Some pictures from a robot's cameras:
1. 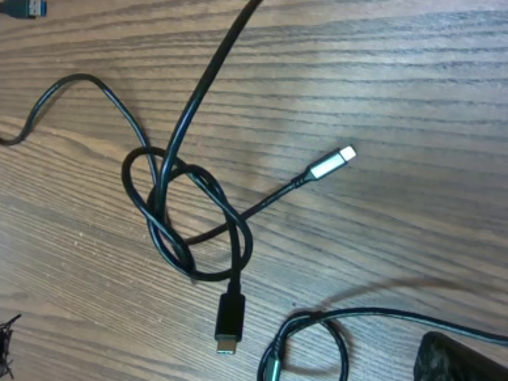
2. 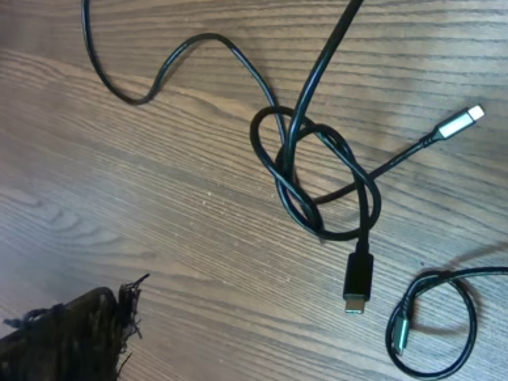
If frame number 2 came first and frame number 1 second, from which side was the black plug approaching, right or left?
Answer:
Right.
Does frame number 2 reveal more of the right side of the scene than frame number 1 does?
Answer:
No.
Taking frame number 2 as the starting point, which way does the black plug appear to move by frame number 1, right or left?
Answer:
Left.
